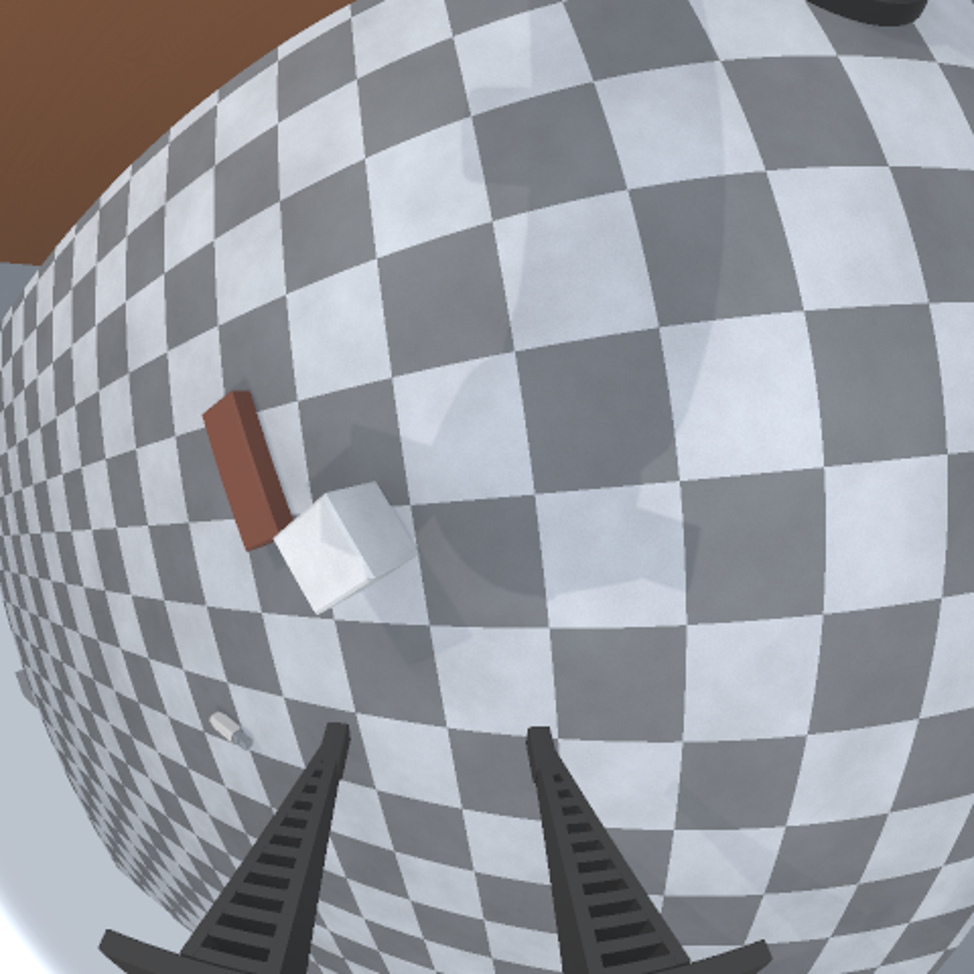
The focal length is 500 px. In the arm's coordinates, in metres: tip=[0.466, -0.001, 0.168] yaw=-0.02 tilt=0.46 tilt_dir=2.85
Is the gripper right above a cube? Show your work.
Cube: pixel (343, 544)
Where the gripper would land: (513, 641)
Gap right in the image ≈ -0.057 m
Gap up in the image ≈ 0.043 m
Image right, in the arm's axes = (cos(yaw), sin(yaw)) = (cos(-0.02), sin(-0.02)) = (1.000, -0.020)
Image up, in the arm's axes = (-sin(yaw), cos(yaw)) = (0.020, 1.000)
Move = gap right × image right + gap up × image up = -0.057 × (1.000, -0.020) + 0.043 × (0.020, 1.000) = (-0.056, 0.044) m
Goal = tip + move = (0.466, -0.001) + (-0.056, 0.044) = (0.410, 0.043) m
Length of the move = √((-0.056)² + 0.044²) = 0.071 m
Lined up (within 0.02 m)? 0.071 ≥ 0.02, so no
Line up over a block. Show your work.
Block: pixel (246, 469)
Where the gripper would land: (513, 641)
Gap right in the image ≈ -0.134 m
Gap up in the image ≈ 0.063 m
Image right, in the arm's axes = (cos(yaw), sin(yaw)) = (cos(-0.02), sin(-0.02)) = (1.000, -0.020)
Image up, in the arm's axes = (-sin(yaw), cos(yaw)) = (0.020, 1.000)
Move = gap right × image right + gap up × image up = -0.134 × (1.000, -0.020) + 0.063 × (0.020, 1.000) = (-0.133, 0.066) m
Goal = tip + move = (0.466, -0.001) + (-0.133, 0.066) = (0.333, 0.065) m
Length of the move = √((-0.133)² + 0.066²) = 0.148 m
Lined up to begin with (within 0.02 m)? 0.148 ≥ 0.02, so no
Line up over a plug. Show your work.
Plug: pixel (230, 729)
Where the gripper would land: (513, 641)
Gap right in the image ≈ -0.187 m
Gap up in the image ≈ -0.117 m
Image right, in the arm's axes = (cos(yaw), sin(yaw)) = (cos(-0.02), sin(-0.02)) = (1.000, -0.020)
Image up, in the arm's axes = (-sin(yaw), cos(yaw)) = (0.020, 1.000)
Move = gap right × image right + gap up × image up = -0.187 × (1.000, -0.020) + (-0.117) × (0.020, 1.000) = (-0.189, -0.113) m
Goal = tip + move = (0.466, -0.001) + (-0.189, -0.113) = (0.277, -0.114) m
Length of the move = √((-0.189)² + (-0.113)²) = 0.220 m
Lined up to begin with (within 0.02 m)? 0.220 ≥ 0.02, so no
